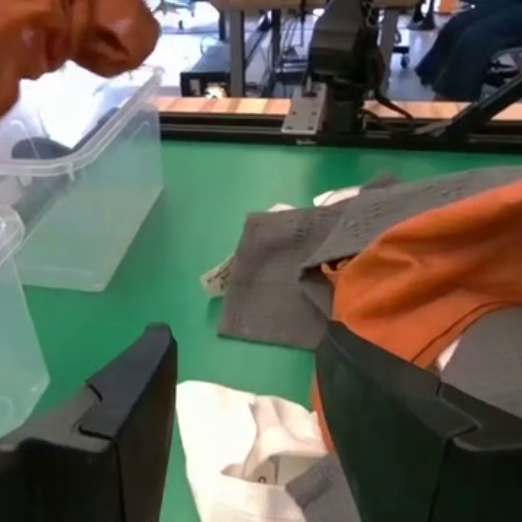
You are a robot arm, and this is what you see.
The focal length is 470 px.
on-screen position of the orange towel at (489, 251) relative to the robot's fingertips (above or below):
above
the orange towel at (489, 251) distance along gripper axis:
5.1 inches
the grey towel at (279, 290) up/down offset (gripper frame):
down 4.2 inches
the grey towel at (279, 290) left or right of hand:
right
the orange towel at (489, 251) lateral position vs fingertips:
right 5.4 inches
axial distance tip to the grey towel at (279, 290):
11.2 inches
